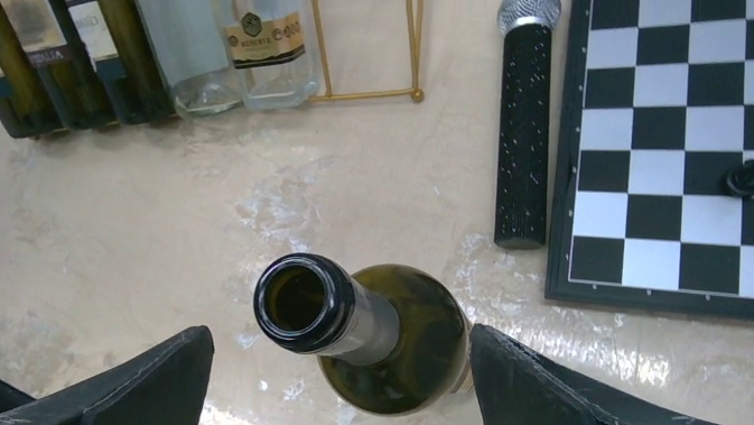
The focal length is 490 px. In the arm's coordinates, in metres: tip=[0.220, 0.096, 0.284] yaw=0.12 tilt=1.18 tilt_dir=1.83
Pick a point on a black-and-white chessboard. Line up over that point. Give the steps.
Black-and-white chessboard: pixel (687, 86)
Where the gripper would land: (335, 362)
Offset right in the picture ≈ 0.205 m
Offset up in the picture ≈ 0.234 m
Picture right, in the arm's axes = (cos(yaw), sin(yaw)) = (cos(0.12), sin(0.12)) = (0.993, 0.120)
Picture up, in the arm's axes = (-sin(yaw), cos(yaw)) = (-0.120, 0.993)
Move = offset right · picture right + offset up · picture up = 0.205 · (0.993, 0.120) + 0.234 · (-0.120, 0.993) = (0.175, 0.257) m
Target = tip + move = (0.220, 0.096) + (0.175, 0.257) = (0.395, 0.353) m
Length of the move = √(0.175² + 0.257²) = 0.311 m
Lined up already (within 0.02 m)? 0.311 ≥ 0.02, so no
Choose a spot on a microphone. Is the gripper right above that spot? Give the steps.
Microphone: pixel (532, 33)
Where the gripper would land: (335, 362)
Offset right in the picture ≈ 0.100 m
Offset up in the picture ≈ 0.298 m
Picture right, in the arm's axes = (cos(yaw), sin(yaw)) = (cos(0.12), sin(0.12)) = (0.993, 0.120)
Picture up, in the arm's axes = (-sin(yaw), cos(yaw)) = (-0.120, 0.993)
Move = offset right · picture right + offset up · picture up = 0.100 · (0.993, 0.120) + 0.298 · (-0.120, 0.993) = (0.064, 0.308) m
Target = tip + move = (0.220, 0.096) + (0.064, 0.308) = (0.284, 0.404) m
Length of the move = √(0.064² + 0.308²) = 0.315 m
Lined up (within 0.02 m)? 0.315 ≥ 0.02, so no
